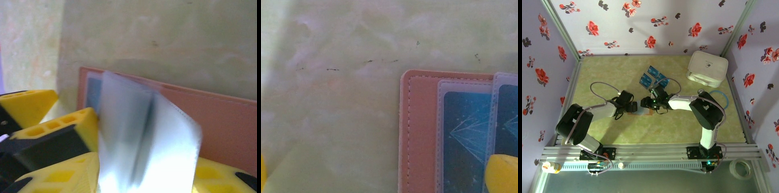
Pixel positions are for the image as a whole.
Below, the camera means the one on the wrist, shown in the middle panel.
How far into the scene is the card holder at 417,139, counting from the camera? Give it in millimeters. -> Looks like 102 mm.
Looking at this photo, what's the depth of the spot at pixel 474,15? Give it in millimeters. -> Looks like 107 mm.
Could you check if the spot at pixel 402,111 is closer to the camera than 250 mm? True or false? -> True
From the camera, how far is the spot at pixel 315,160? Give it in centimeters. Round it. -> Roughly 10 cm.
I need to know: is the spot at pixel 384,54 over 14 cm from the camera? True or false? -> False
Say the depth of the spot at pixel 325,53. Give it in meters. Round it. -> Estimated at 0.10 m.
